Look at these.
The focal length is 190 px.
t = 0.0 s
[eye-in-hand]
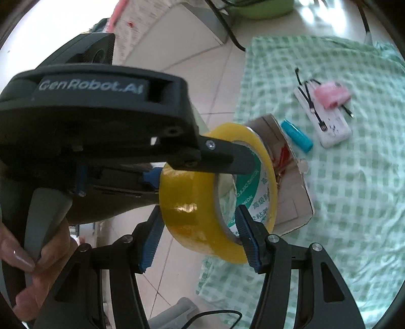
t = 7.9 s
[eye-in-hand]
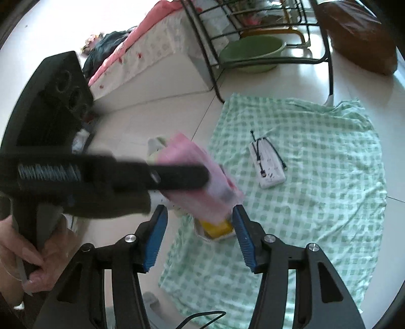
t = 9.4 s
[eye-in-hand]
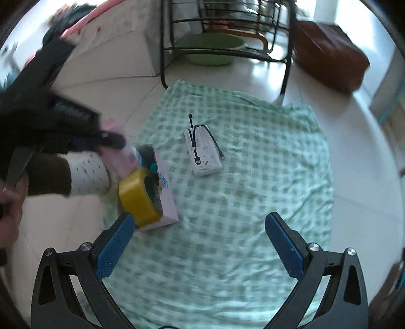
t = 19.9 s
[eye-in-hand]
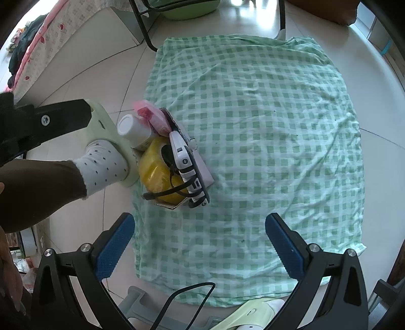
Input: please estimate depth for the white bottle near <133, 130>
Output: Around 12.2 in.
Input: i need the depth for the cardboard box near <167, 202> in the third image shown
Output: Around 14.5 in.
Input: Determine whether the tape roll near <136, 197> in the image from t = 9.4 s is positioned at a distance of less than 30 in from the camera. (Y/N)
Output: Y.
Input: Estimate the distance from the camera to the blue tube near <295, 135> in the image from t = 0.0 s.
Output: Around 11.0 in.
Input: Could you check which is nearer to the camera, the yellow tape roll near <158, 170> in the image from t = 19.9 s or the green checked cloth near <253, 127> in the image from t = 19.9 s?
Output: The yellow tape roll.
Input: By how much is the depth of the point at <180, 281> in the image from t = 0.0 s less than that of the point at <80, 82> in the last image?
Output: 4.2 in.
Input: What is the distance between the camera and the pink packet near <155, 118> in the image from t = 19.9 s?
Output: Around 13.2 in.
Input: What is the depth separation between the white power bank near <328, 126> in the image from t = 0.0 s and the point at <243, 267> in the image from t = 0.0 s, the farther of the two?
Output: Around 4.3 in.
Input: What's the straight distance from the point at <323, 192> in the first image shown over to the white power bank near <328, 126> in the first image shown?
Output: Around 4.8 in.
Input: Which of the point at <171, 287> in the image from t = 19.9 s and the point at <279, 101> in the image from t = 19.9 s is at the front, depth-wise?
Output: The point at <279, 101> in the image from t = 19.9 s.
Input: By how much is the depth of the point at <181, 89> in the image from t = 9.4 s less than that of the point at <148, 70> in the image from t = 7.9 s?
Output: 6.5 in.
